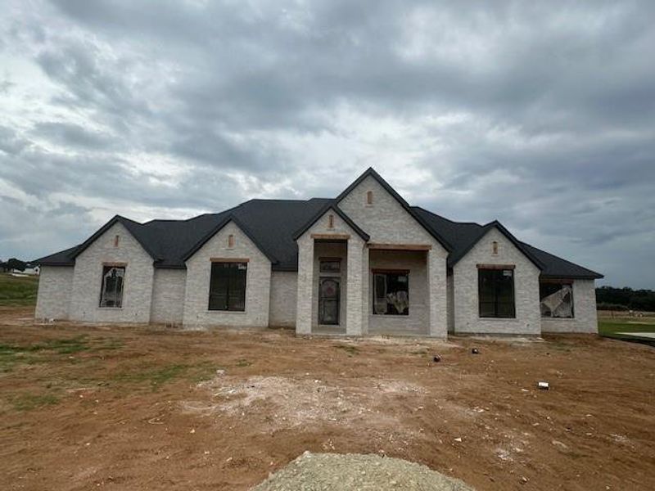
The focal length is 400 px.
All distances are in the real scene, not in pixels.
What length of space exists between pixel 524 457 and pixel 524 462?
0.59ft

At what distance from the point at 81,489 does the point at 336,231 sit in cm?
1480

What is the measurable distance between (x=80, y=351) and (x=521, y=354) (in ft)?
51.1

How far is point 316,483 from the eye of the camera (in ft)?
13.3

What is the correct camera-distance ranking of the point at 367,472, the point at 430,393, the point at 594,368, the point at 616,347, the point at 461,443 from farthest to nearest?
1. the point at 616,347
2. the point at 594,368
3. the point at 430,393
4. the point at 461,443
5. the point at 367,472

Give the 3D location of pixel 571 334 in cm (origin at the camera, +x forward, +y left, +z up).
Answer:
(2119, -1299, -474)

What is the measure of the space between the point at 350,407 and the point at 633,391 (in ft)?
24.6

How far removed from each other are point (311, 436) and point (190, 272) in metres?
15.8

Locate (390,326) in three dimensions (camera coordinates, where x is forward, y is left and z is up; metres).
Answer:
(20.20, -3.18, -4.14)

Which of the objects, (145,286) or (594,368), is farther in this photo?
(145,286)

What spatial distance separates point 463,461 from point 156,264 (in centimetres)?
1936

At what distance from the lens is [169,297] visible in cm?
2127

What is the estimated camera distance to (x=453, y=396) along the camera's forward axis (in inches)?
345

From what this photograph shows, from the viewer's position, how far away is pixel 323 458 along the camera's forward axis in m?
4.67

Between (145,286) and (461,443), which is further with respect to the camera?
(145,286)

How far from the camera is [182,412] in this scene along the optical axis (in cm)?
739

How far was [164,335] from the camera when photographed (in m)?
18.0

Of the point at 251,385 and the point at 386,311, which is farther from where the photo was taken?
the point at 386,311

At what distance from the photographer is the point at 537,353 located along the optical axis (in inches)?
613

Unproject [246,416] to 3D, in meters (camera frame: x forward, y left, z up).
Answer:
(7.16, 1.45, -3.08)

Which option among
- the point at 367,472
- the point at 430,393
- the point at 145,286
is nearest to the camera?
the point at 367,472

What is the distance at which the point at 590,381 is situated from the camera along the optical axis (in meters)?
10.7

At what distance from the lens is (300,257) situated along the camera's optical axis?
1864cm
